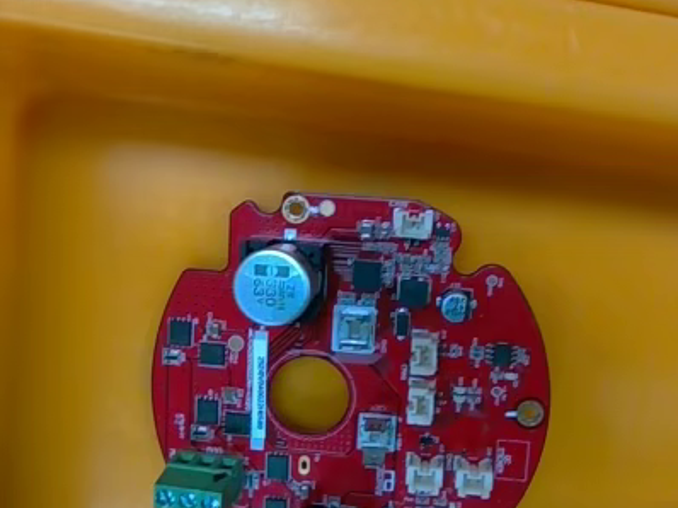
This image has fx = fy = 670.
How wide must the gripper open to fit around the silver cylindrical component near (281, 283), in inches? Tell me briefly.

Edge to edge, the silver cylindrical component near (281, 283) spans 0.7 inches.

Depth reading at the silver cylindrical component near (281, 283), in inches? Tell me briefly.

Along the camera's viewing axis, the silver cylindrical component near (281, 283) is 5.3 inches out.

